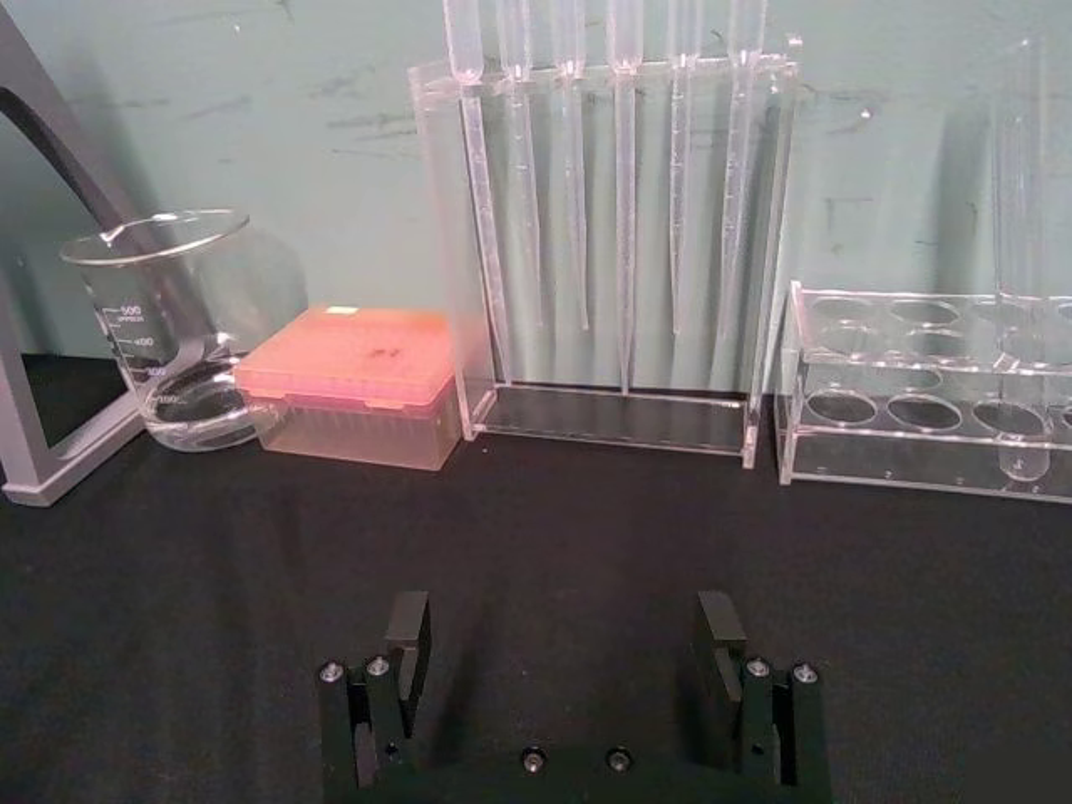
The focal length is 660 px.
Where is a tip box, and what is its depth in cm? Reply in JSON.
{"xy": [354, 386], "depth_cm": 33.4}
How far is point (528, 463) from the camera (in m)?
0.343
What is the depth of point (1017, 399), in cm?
29.1
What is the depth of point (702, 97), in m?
0.296
